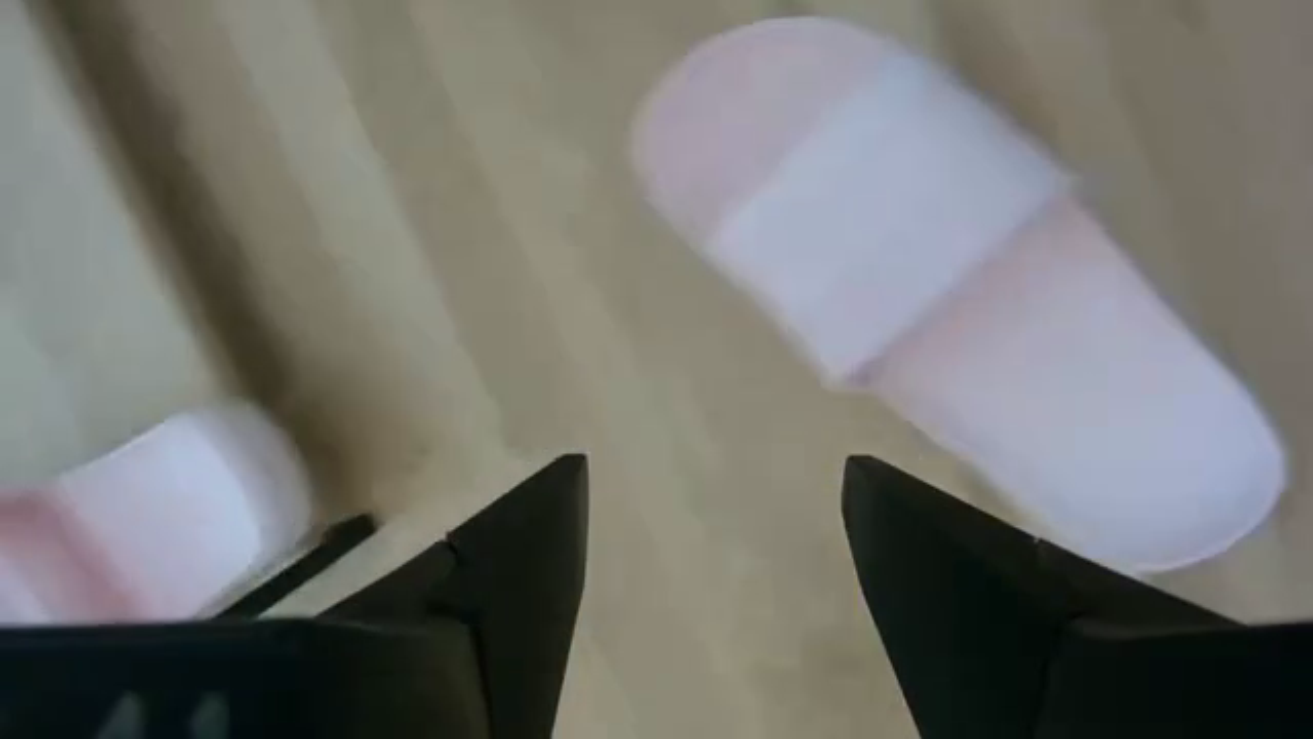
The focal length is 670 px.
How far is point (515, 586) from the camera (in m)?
0.069
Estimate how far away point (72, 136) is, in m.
0.302
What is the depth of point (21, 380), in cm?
30.6
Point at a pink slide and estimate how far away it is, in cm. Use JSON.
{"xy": [864, 196], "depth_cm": 21.5}
